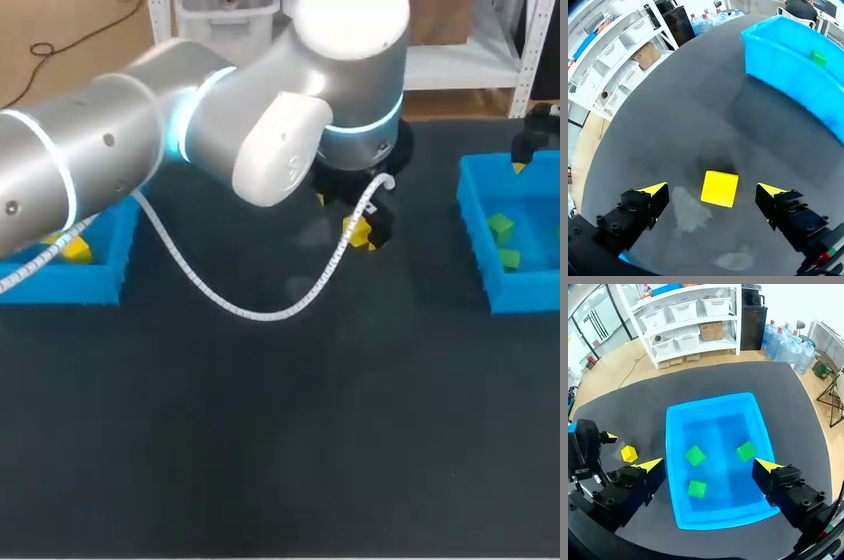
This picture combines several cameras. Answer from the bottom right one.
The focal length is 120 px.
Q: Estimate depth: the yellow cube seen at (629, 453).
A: Roughly 24.9 centimetres from the viewpoint.
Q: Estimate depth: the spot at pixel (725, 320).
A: Roughly 91.6 centimetres from the viewpoint.
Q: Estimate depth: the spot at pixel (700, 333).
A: Roughly 122.6 centimetres from the viewpoint.
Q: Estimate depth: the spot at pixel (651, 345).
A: Roughly 114.9 centimetres from the viewpoint.
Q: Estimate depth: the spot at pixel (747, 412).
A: Roughly 24.6 centimetres from the viewpoint.
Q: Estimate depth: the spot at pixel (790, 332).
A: Roughly 92.5 centimetres from the viewpoint.
